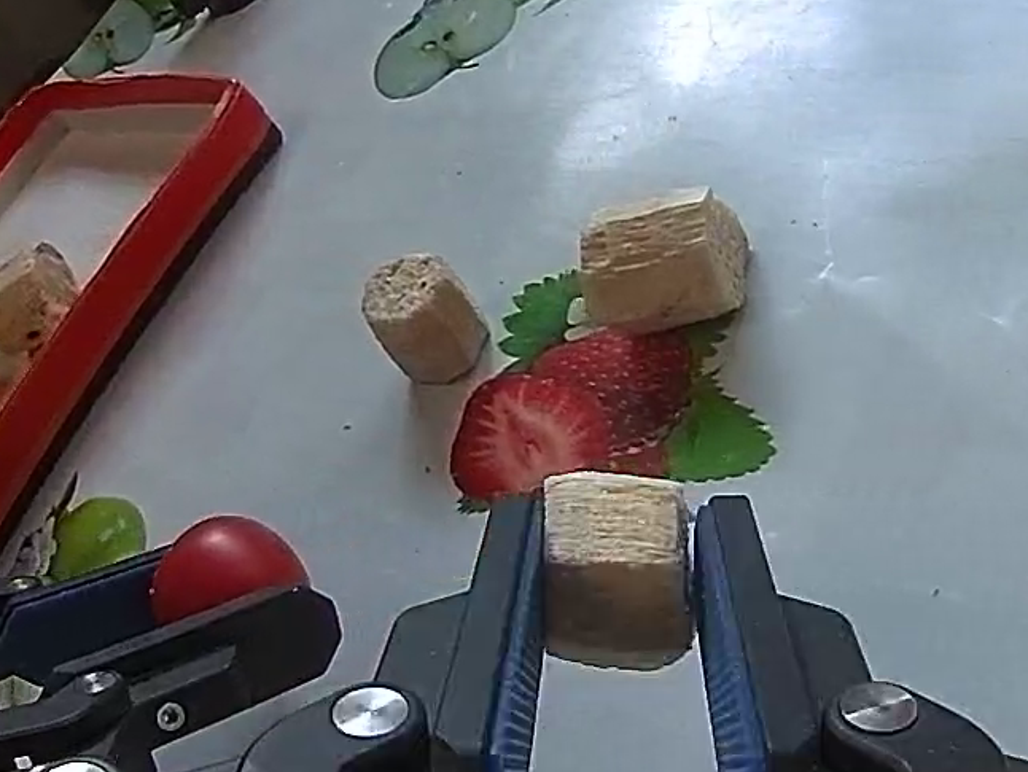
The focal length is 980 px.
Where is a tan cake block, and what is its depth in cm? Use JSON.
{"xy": [621, 562], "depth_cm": 11.5}
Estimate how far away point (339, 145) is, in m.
0.33
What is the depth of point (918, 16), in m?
0.25
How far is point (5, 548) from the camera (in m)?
0.27
